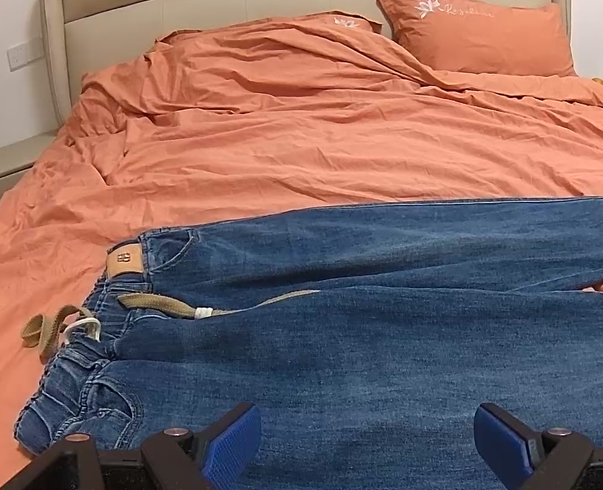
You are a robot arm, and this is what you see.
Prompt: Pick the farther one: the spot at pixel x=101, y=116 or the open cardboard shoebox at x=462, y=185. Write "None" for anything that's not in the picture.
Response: None

